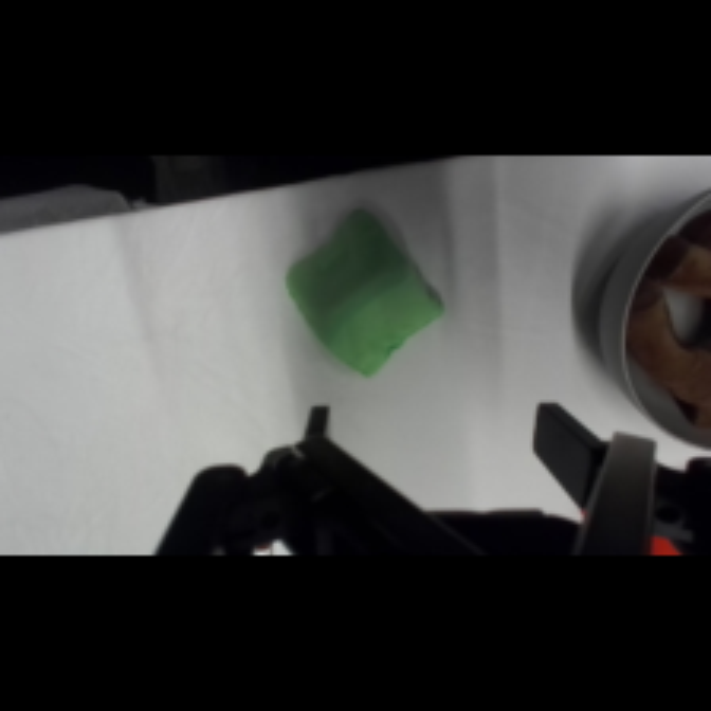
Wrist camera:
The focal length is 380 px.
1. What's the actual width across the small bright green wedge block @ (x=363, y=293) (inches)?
3.2 in
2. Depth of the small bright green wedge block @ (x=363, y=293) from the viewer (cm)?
25.6 cm
